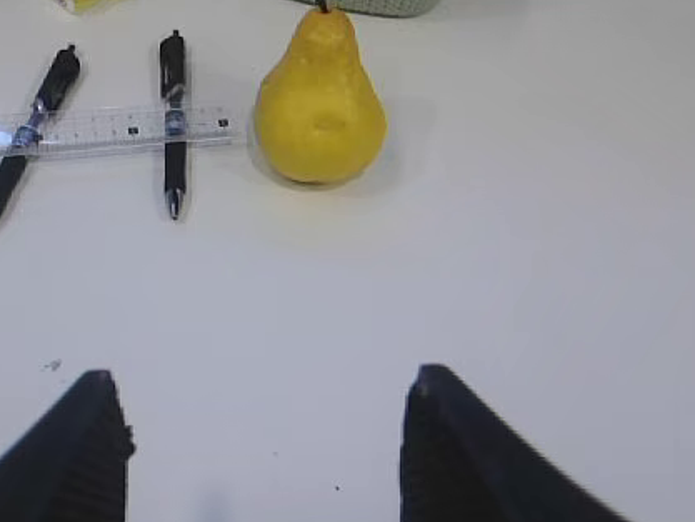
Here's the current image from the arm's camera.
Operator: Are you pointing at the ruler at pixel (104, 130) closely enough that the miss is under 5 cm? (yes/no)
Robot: No
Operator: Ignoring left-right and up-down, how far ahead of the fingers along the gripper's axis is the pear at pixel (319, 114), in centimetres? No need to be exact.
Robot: About 29 cm
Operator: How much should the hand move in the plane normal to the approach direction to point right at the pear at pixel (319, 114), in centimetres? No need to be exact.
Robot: Right: 3 cm and down: 5 cm
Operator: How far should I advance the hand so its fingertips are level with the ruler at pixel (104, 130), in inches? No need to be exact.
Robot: About 13 in
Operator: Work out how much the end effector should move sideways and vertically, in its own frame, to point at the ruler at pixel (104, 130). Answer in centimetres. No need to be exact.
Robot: Left: 8 cm and down: 7 cm
